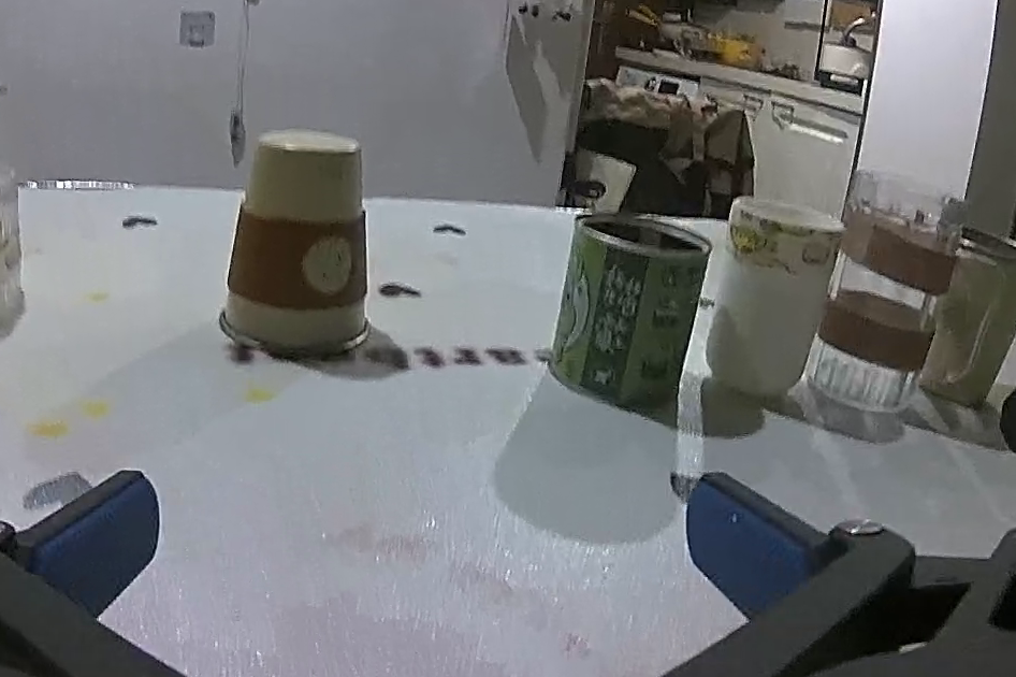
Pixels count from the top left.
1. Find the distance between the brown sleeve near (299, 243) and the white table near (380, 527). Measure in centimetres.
In the real scene, the brown sleeve near (299, 243) and the white table near (380, 527) are separated by 16.4 centimetres, point to point.
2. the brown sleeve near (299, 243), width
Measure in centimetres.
The physical width of the brown sleeve near (299, 243) comes out to 4.3 centimetres.
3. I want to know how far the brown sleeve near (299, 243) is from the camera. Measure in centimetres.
The camera is separated from the brown sleeve near (299, 243) by 39.1 centimetres.
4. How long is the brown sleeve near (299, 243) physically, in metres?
The span of the brown sleeve near (299, 243) along its longest direction is 0.068 metres.
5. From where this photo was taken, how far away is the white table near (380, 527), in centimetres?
The distance between the lens and the white table near (380, 527) is 27.5 centimetres.
